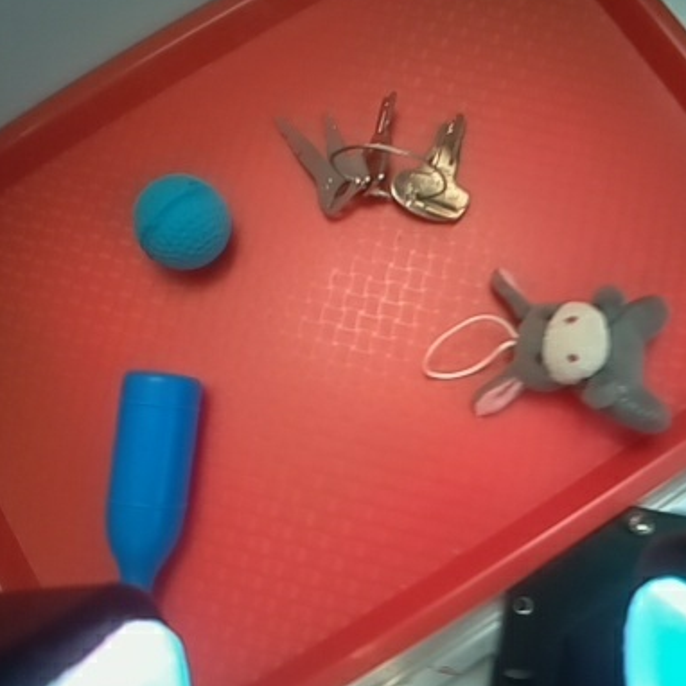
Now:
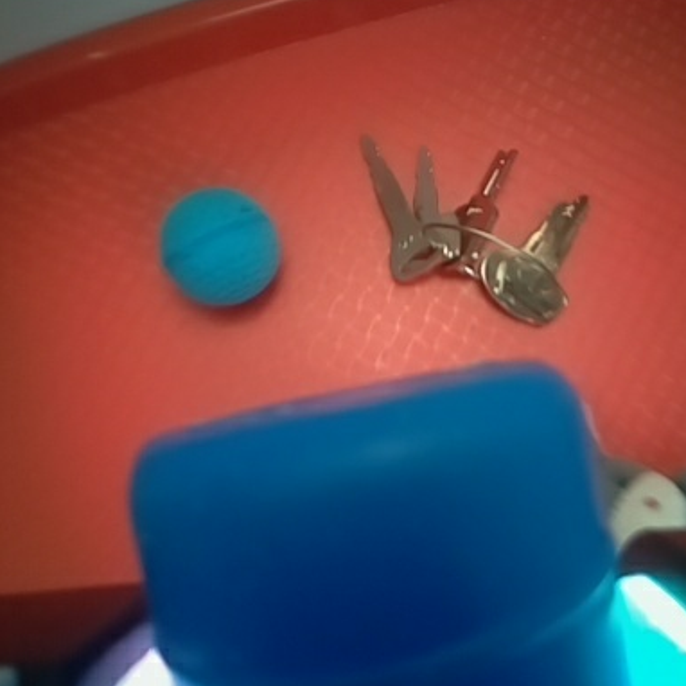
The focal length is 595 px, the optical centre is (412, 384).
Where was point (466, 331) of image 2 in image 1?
[395, 242]
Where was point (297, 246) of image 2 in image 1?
[245, 213]
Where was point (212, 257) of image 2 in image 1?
[176, 223]
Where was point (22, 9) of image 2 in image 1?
out of view
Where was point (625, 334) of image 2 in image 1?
[526, 212]
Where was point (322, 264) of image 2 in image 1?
[268, 221]
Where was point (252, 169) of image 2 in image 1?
[196, 165]
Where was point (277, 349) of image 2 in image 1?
[248, 296]
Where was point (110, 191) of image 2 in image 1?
[91, 211]
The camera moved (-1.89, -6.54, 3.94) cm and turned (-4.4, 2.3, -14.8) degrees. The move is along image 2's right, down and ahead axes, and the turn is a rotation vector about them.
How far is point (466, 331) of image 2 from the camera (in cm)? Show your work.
Same point in image 1: (395, 242)
Lens distortion: small
With the camera's turn undone = (395, 242) rotated by (4.4, -2.3, 14.8) degrees = (414, 190)
Disparity in y = 190 − 331 = -141 px
Pixels from centre = 190 − 384 = -194 px
Depth = (focal length × move down − pixels from centre × move ahead) ÷ disparity = (595 × (-6.54) − (-194) × 3.94) ÷ (-141) = (-3891.3 − (-764.36)) ÷ (-141) = -3126.94 ÷ (-141) = 22.2 cm
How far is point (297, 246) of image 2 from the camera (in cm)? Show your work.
Same point in image 1: (245, 213)
Lens distortion: small
With the camera's turn undone = (245, 213) rotated by (4.4, -2.3, 14.8) degrees = (272, 119)
Disparity in y = 119 − 246 = -127 px
Pixels from centre = 119 − 384 = -265 px
Depth = (focal length × move down − pixels from centre × move ahead) ÷ disparity = (595 × (-6.54) − (-265) × 3.94) ÷ (-127) = (-3891.3 − (-1044.1)) ÷ (-127) = -2847.2 ÷ (-127) = 22.4 cm
